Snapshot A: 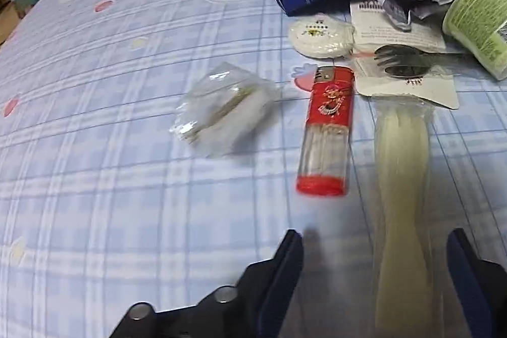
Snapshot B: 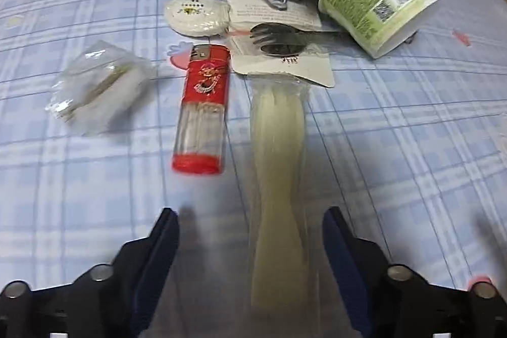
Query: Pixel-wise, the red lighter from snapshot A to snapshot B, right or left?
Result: left
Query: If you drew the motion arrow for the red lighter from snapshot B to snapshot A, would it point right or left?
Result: right
